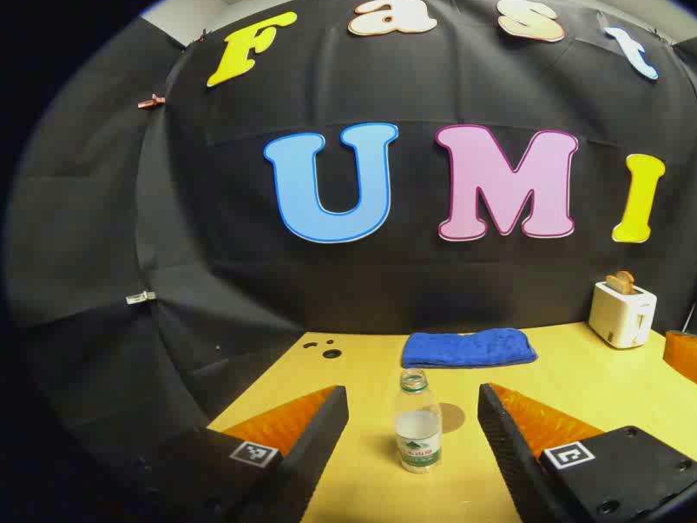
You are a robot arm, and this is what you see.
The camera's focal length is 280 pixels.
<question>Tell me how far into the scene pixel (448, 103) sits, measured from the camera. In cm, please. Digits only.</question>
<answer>52.4</answer>
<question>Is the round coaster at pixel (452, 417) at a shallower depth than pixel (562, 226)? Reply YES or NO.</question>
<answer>YES</answer>
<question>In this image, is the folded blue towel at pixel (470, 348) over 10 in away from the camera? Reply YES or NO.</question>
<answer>YES</answer>
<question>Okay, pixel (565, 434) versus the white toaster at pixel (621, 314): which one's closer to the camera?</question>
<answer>pixel (565, 434)</answer>
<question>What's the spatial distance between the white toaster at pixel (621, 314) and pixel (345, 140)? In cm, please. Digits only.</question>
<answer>86.1</answer>
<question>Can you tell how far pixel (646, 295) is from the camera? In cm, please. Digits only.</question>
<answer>41.7</answer>
